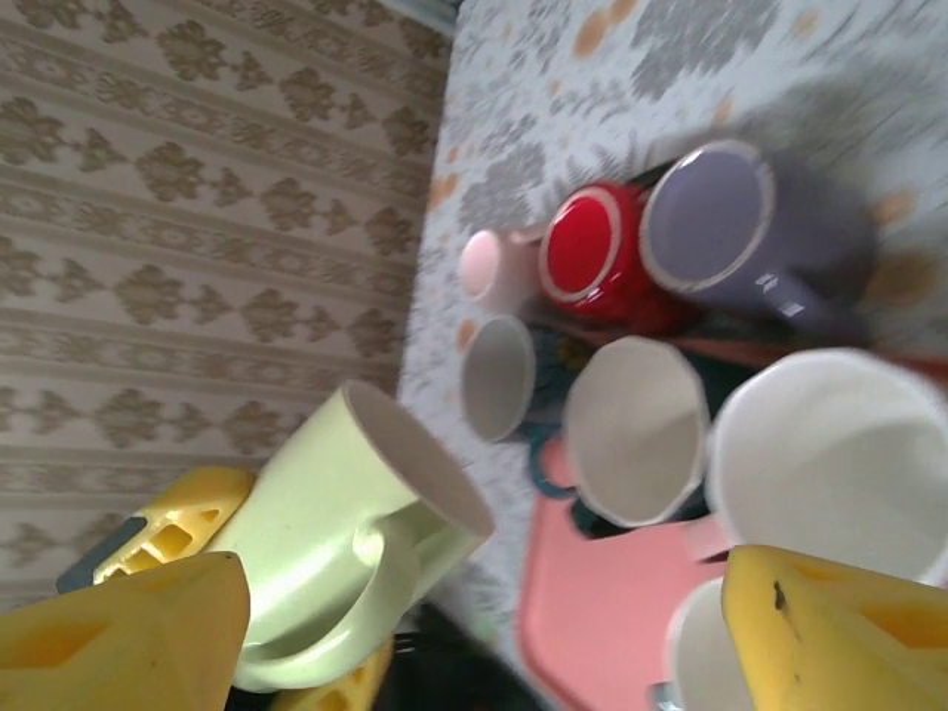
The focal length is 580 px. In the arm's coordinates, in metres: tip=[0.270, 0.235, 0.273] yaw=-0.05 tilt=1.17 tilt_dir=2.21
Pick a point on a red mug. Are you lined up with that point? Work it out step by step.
Red mug: at (594, 277)
Where the gripper would land, going straight down: right of the image
Error right in the image: about -0.130 m
Error up in the image: about 0.158 m
Image right, in the arm's axes = (cos(yaw), sin(yaw)) = (cos(-0.05), sin(-0.05)) = (0.999, -0.050)
Image up, in the arm's axes = (-sin(yaw), cos(yaw)) = (0.050, 0.999)
Move = error right * image right + error up * image up = -0.130 * (0.999, -0.050) + 0.158 * (0.050, 0.999) = (-0.122, 0.164) m
Target = tip + move = (0.270, 0.235) + (-0.122, 0.164) = (0.148, 0.399) m
Length of the move = sqrt((-0.122)^2 + 0.164^2) = 0.204 m
Lined up (within 0.02 m)? 0.204 >= 0.02, so no
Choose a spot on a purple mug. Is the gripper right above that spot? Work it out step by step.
Purple mug: at (751, 236)
Where the gripper would land, going straight down: right of the image
Error right in the image: about -0.035 m
Error up in the image: about 0.135 m
Image right, in the arm's axes = (cos(yaw), sin(yaw)) = (cos(-0.05), sin(-0.05)) = (0.999, -0.050)
Image up, in the arm's axes = (-sin(yaw), cos(yaw)) = (0.050, 0.999)
Move = error right * image right + error up * image up = -0.035 * (0.999, -0.050) + 0.135 * (0.050, 0.999) = (-0.028, 0.137) m
Target = tip + move = (0.270, 0.235) + (-0.028, 0.137) = (0.242, 0.372) m
Length of the move = sqrt((-0.028)^2 + 0.137^2) = 0.140 m
Lined up (within 0.02 m)? 0.140 >= 0.02, so no
